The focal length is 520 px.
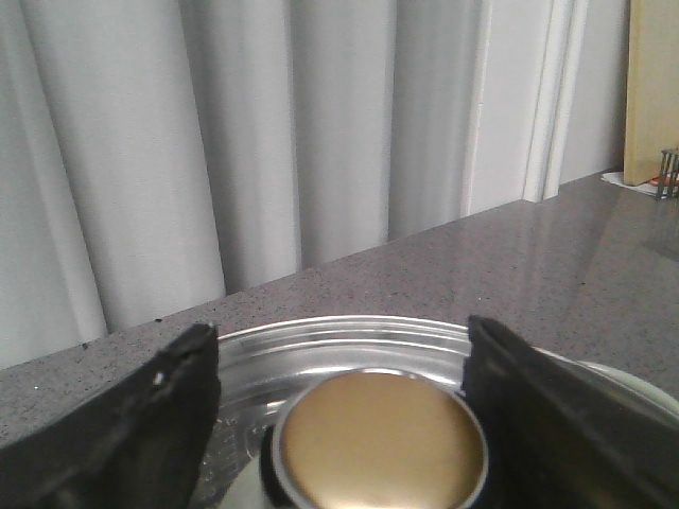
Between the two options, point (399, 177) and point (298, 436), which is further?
point (399, 177)

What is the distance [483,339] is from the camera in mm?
104

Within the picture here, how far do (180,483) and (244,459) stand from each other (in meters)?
0.130

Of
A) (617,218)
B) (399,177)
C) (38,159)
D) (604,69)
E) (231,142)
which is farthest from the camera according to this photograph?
(604,69)

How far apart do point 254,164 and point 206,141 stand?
47 millimetres

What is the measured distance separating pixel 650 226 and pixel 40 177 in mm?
699

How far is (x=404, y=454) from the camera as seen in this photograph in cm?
8.3

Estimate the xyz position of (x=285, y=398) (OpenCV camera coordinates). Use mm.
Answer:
(-22, 68, 216)

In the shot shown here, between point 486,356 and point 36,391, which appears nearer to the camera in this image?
point 486,356

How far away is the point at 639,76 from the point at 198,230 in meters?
0.704

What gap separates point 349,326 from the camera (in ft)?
0.752

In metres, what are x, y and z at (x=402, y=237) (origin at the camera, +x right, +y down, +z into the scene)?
(0.079, 0.005, 0.661)

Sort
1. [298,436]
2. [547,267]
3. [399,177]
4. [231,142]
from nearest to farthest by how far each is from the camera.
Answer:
1. [298,436]
2. [231,142]
3. [547,267]
4. [399,177]

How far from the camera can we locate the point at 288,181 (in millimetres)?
492

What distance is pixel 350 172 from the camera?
55.7 cm

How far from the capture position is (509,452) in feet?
0.304

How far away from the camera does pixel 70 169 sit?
1.340 ft

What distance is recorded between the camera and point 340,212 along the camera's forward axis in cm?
56.9

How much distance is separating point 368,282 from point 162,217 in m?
0.218

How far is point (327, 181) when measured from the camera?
1.782 feet

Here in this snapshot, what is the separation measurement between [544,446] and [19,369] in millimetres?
442

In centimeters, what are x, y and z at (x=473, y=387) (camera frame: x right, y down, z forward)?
(2.8, 3.2, 11.1)
